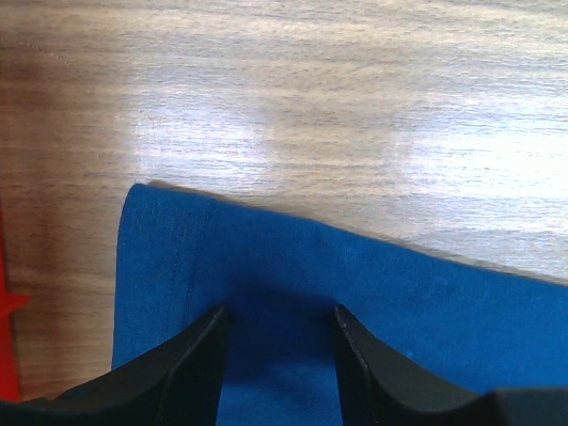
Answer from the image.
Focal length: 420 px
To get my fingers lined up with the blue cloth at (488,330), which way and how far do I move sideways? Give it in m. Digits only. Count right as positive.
0.077
